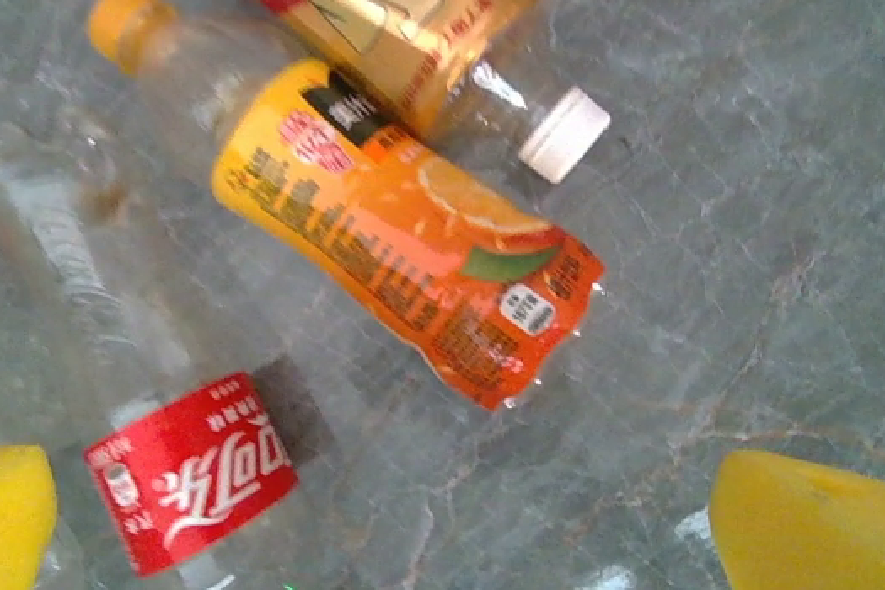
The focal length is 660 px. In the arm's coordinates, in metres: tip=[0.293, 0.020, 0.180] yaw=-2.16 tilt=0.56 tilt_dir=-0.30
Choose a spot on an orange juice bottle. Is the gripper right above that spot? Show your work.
Orange juice bottle: pixel (477, 282)
Spot straight below the gripper: (447, 374)
Error right in the image ≈ 0.010 m
Error up in the image ≈ 0.028 m
Image right, in the arm's axes = (cos(yaw), sin(yaw)) = (cos(-2.16), sin(-2.16)) = (-0.556, -0.831)
Image up, in the arm's axes = (-sin(yaw), cos(yaw)) = (0.831, -0.556)
Move = error right · image right + error up · image up = 0.010 · (-0.556, -0.831) + 0.028 · (0.831, -0.556) = (0.018, -0.024) m
Goal = tip + move = (0.293, 0.020) + (0.018, -0.024) = (0.311, -0.004) m
Length of the move = √(0.018² + (-0.024)²) = 0.030 m
Lined up (within 0.02 m)? 0.030 ≥ 0.02, so no
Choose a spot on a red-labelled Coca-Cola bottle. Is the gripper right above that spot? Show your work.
Red-labelled Coca-Cola bottle: pixel (189, 464)
Spot straight below the gripper: (447, 374)
Error right in the image ≈ -0.080 m
Error up in the image ≈ -0.029 m
Image right, in the arm's axes = (cos(yaw), sin(yaw)) = (cos(-2.16), sin(-2.16)) = (-0.556, -0.831)
Image up, in the arm's axes = (-sin(yaw), cos(yaw)) = (0.831, -0.556)
Move = error right · image right + error up · image up = -0.080 · (-0.556, -0.831) + (-0.029) · (0.831, -0.556) = (0.020, 0.083) m
Goal = tip + move = (0.293, 0.020) + (0.020, 0.083) = (0.313, 0.103) m
Length of the move = √(0.020² + 0.083²) = 0.085 m
Lined up (within 0.02 m)? 0.085 ≥ 0.02, so no
